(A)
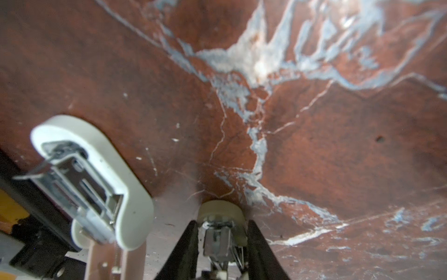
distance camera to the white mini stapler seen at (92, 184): 3 in.
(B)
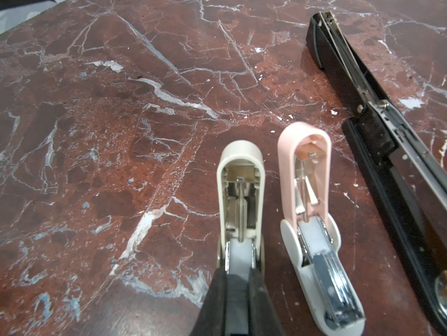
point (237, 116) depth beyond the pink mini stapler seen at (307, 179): 3 in.
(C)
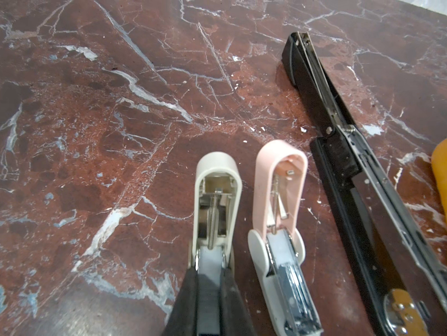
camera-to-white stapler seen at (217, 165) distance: 3 in.
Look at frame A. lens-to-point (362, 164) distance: 3 in.
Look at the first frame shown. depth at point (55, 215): 5 in.
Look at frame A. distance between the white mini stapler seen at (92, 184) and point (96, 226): 1 in.
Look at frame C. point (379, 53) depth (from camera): 12 in.
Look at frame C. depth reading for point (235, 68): 9 in.
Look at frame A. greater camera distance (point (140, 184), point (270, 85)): Point (140, 184).
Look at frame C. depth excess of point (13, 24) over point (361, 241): 3 in.
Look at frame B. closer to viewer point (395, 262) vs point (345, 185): Point (395, 262).
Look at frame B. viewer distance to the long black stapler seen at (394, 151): 5 in.
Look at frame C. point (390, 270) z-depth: 5 in.
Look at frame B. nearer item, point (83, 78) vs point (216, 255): Point (216, 255).
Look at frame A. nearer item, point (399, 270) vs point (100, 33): Point (100, 33).
